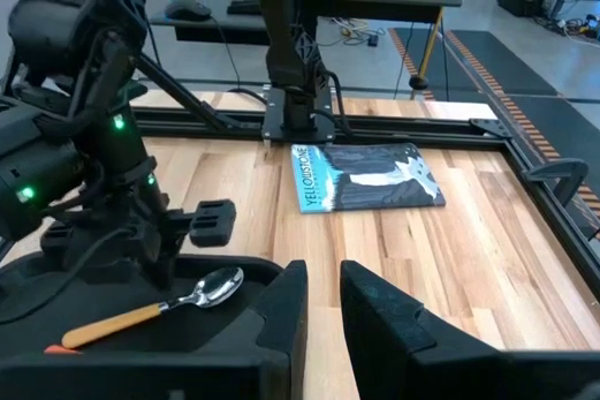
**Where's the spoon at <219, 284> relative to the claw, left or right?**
Left

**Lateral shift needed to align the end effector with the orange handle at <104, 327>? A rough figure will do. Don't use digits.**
Twenty-one centimetres left

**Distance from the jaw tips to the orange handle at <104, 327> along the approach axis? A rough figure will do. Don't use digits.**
Twenty-three centimetres

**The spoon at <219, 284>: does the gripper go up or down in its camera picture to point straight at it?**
Down

